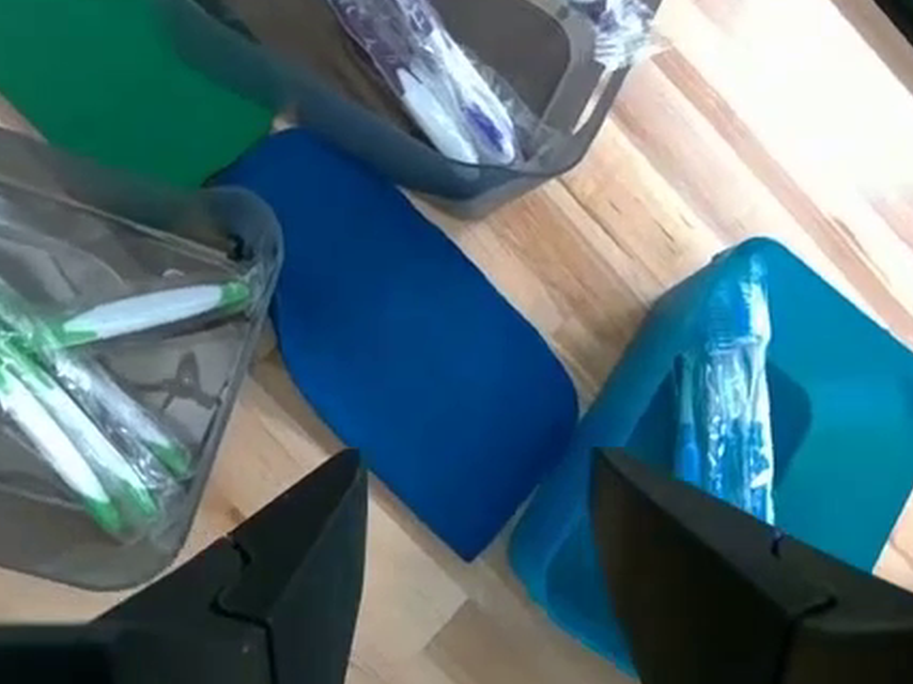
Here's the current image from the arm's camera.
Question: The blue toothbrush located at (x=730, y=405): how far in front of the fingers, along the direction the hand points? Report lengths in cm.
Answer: 18.2 centimeters in the pointing direction.

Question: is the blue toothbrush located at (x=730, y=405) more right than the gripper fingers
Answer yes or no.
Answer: yes

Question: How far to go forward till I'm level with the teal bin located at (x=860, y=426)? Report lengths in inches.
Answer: About 8.3 inches.

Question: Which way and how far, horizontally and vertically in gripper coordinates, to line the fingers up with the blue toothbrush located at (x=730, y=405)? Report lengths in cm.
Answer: Go 12.4 centimeters right and 7.3 centimeters down.

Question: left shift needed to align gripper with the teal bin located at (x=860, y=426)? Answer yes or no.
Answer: no

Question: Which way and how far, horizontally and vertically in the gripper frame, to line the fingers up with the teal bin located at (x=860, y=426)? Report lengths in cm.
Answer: It's 20.5 centimeters right and 9.9 centimeters down.

